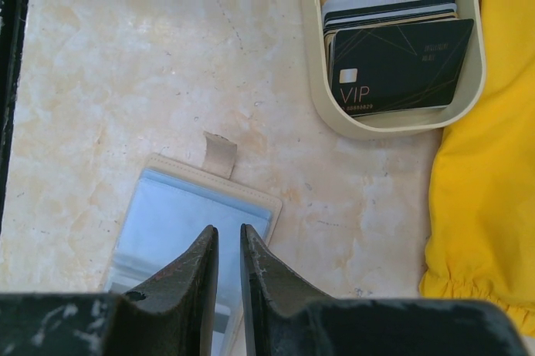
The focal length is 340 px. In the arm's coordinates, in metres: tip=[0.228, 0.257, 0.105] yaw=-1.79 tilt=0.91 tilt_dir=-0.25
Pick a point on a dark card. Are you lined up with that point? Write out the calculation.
Dark card: pixel (397, 62)
Spot straight below the gripper: (226, 221)
Error right in the picture ≈ 0.106 m
Error up in the picture ≈ 0.103 m
Picture right, in the arm's axes = (cos(yaw), sin(yaw)) = (cos(-1.79), sin(-1.79)) = (-0.217, -0.976)
Picture up, in the arm's axes = (-sin(yaw), cos(yaw)) = (0.976, -0.217)
Move = error right · picture right + error up · picture up = 0.106 · (-0.217, -0.976) + 0.103 · (0.976, -0.217) = (0.078, -0.126) m
New position = tip + move = (0.228, 0.257) + (0.078, -0.126) = (0.306, 0.131) m
Length of the move = √(0.078² + (-0.126)²) = 0.148 m
Lined up (within 0.02 m)? 0.148 ≥ 0.02, so no
